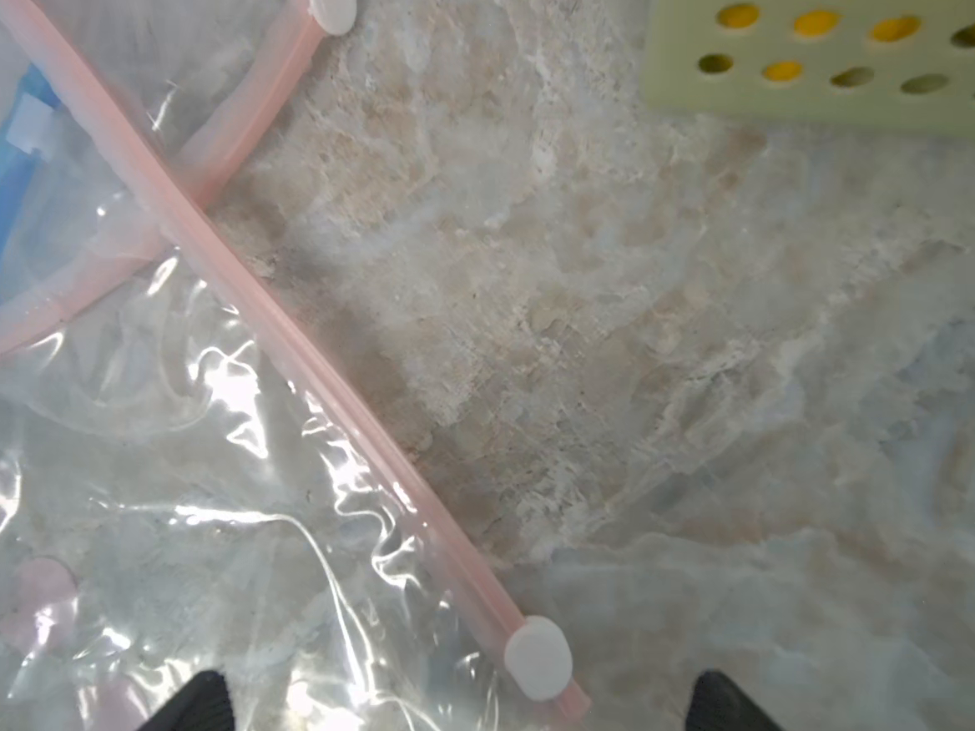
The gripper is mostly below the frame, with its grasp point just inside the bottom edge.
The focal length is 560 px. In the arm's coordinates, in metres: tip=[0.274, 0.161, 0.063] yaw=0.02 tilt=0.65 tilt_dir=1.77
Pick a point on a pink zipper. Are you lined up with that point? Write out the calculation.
Pink zipper: at (305, 377)
Where the gripper would land if lowered straight down: (494, 630)
Error right in the image ≈ -0.047 m
Error up in the image ≈ 0.059 m
Image right, in the arm's axes = (cos(yaw), sin(yaw)) = (cos(0.02), sin(0.02)) = (1.000, 0.020)
Image up, in the arm's axes = (-sin(yaw), cos(yaw)) = (-0.020, 1.000)
Move = error right · image right + error up · image up = -0.047 · (1.000, 0.020) + 0.059 · (-0.020, 1.000) = (-0.048, 0.058) m
Target = tip + move = (0.274, 0.161) + (-0.048, 0.058) = (0.226, 0.219) m
Distance to move = √((-0.048)² + 0.058²) = 0.075 m
Lined up (within 0.02 m)? 0.075 ≥ 0.02, so no
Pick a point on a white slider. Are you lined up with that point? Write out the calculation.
White slider: at (539, 657)
Where the gripper would land if lowered straight down: (494, 630)
Error right in the image ≈ 0.012 m
Error up in the image ≈ -0.005 m
Image right, in the arm's axes = (cos(yaw), sin(yaw)) = (cos(0.02), sin(0.02)) = (1.000, 0.020)
Image up, in the arm's axes = (-sin(yaw), cos(yaw)) = (-0.020, 1.000)
Move = error right · image right + error up · image up = 0.012 · (1.000, 0.020) + (-0.005) · (-0.020, 1.000) = (0.012, -0.005) m
Target = tip + move = (0.274, 0.161) + (0.012, -0.005) = (0.286, 0.156) m
Distance to move = √(0.012² + (-0.005)²) = 0.013 m
Lined up (within 0.02 m)? 0.013 < 0.02, so yes
